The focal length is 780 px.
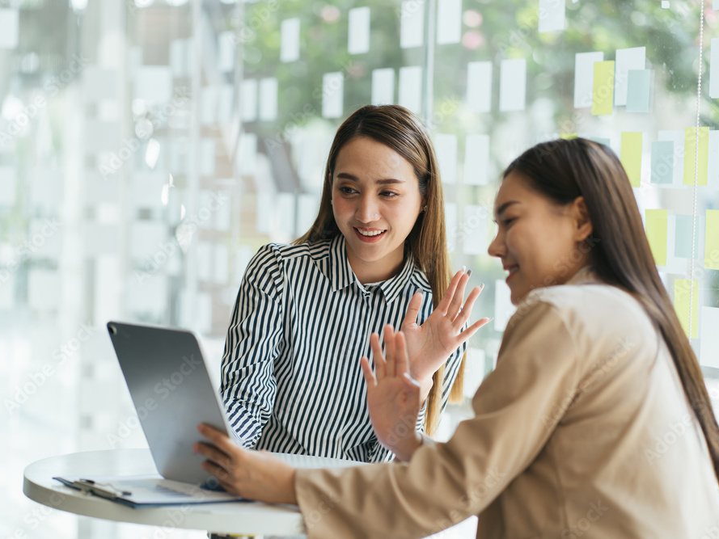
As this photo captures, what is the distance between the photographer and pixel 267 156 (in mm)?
3304

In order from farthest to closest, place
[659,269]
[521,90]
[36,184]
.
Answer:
[36,184] → [521,90] → [659,269]

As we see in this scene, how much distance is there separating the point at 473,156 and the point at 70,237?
1595 mm

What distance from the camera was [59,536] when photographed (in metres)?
3.10

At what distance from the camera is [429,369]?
5.39 ft

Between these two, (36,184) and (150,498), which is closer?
(150,498)

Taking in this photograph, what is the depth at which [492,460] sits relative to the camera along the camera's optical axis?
1035 millimetres

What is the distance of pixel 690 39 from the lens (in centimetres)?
207

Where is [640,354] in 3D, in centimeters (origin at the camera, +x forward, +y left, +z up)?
(105, -38, -11)

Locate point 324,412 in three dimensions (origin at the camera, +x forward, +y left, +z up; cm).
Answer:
(173, 8, -32)

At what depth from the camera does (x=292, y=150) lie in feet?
10.7

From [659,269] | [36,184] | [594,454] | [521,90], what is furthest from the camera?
[36,184]

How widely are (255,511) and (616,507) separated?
1.63 feet

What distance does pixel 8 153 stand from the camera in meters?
2.96

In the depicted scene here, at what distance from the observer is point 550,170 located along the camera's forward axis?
1.15 metres

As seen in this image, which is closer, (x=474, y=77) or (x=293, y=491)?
(x=293, y=491)

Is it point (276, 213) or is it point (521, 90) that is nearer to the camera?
point (521, 90)

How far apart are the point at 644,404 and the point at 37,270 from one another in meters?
2.57

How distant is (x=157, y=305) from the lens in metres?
3.22

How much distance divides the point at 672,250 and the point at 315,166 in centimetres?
157

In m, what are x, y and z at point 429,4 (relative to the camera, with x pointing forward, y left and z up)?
(2.82, -0.25, 0.96)

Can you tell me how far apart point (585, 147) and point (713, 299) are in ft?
3.41

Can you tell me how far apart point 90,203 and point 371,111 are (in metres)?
1.67
